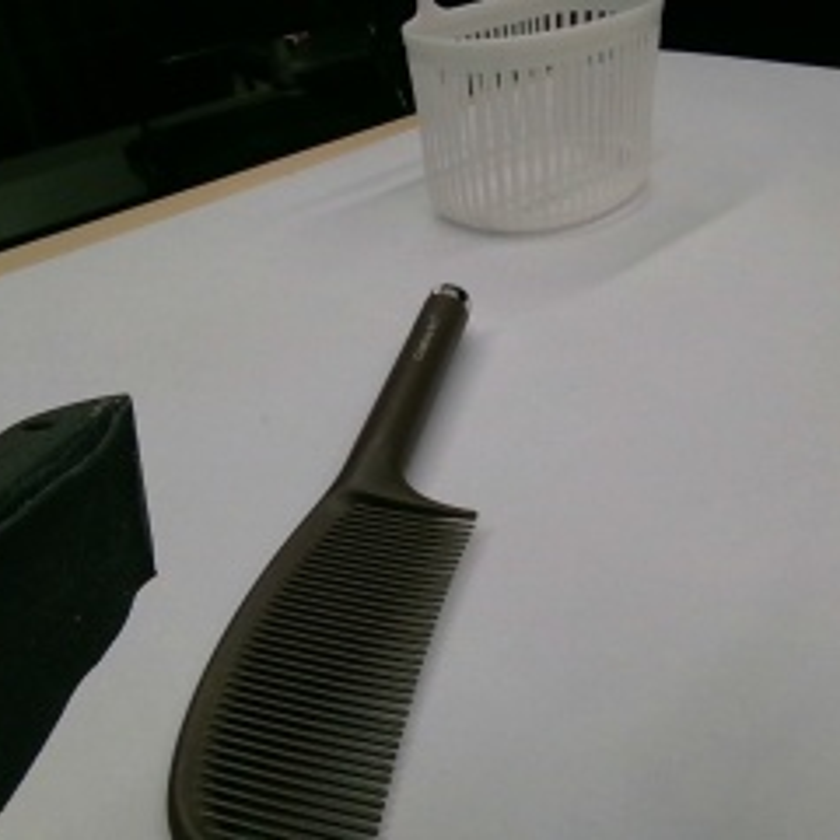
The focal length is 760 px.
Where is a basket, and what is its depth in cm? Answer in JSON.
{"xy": [530, 68], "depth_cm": 32.8}
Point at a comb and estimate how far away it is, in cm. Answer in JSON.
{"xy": [299, 712], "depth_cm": 17.4}
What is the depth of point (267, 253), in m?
0.396
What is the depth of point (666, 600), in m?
0.197
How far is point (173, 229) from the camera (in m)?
0.437
